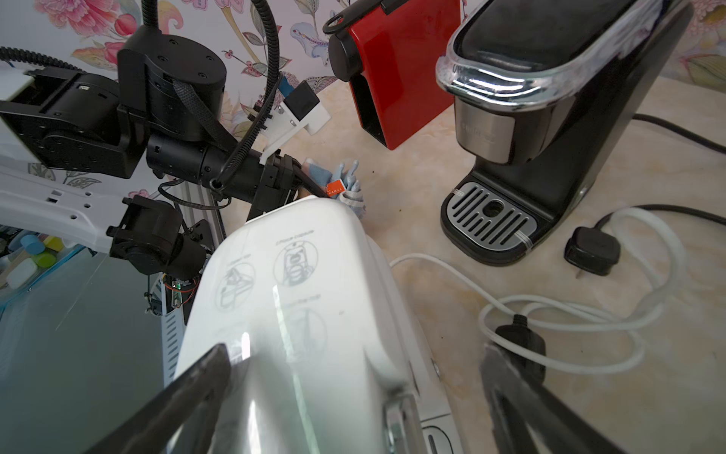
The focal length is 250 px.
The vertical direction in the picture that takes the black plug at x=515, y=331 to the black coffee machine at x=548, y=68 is up.
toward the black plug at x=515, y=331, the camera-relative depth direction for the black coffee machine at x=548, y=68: farther
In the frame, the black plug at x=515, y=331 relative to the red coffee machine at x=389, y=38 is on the right.
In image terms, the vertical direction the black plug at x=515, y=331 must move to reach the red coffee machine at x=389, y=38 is up.
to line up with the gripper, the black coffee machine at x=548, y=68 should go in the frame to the left.
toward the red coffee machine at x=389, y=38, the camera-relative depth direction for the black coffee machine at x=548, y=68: farther
